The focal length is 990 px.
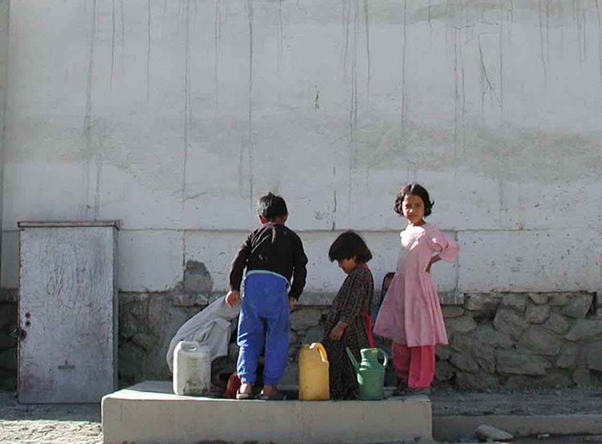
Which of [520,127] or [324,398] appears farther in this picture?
[520,127]

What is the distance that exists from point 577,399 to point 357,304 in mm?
2084

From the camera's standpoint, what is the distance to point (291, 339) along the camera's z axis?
724cm

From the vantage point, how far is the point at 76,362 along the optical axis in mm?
7004

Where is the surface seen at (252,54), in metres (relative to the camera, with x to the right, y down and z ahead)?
(-0.36, -1.26, 7.44)

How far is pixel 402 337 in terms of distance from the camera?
619 centimetres

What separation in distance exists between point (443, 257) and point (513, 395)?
1649mm

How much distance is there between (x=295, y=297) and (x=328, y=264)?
168 centimetres

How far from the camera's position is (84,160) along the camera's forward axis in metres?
7.35

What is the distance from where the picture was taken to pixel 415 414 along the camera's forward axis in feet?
17.7

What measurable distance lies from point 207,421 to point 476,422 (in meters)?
1.67

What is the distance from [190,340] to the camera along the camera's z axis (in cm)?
600

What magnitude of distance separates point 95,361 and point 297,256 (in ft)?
6.96

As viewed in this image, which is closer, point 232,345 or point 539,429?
point 539,429

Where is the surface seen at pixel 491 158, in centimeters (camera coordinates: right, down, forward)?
(142, -48, 748)

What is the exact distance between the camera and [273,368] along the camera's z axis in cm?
555

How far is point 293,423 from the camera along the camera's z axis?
5379 millimetres

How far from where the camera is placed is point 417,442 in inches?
208

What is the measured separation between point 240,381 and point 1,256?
8.44 ft

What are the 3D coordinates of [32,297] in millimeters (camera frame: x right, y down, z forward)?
(-1912, 541, 7032)

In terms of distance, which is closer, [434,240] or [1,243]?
[434,240]
